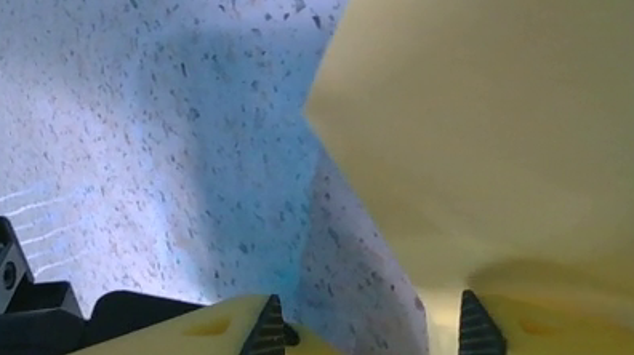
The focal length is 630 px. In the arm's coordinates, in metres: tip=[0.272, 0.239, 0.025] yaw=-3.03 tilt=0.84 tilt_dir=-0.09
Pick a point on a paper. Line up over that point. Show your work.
Paper: pixel (617, 23)
Spot straight below the gripper: (442, 282)
Offset right in the image ~ 0.025 m
Offset up in the image ~ 0.046 m
Image right, in the arm's axes = (cos(yaw), sin(yaw)) = (cos(-3.03), sin(-3.03)) = (-0.994, -0.111)
Image up, in the arm's axes = (-sin(yaw), cos(yaw)) = (0.111, -0.994)
Move = offset right * image right + offset up * image up = 0.025 * (-0.994, -0.111) + 0.046 * (0.111, -0.994) = (-0.020, -0.048) m
New position = tip + move = (0.272, 0.239) + (-0.020, -0.048) = (0.252, 0.191) m
Length of the move = sqrt((-0.020)**2 + (-0.048)**2) = 0.052 m
Lined up before the move (within 0.02 m)? 0.052 >= 0.02, so no
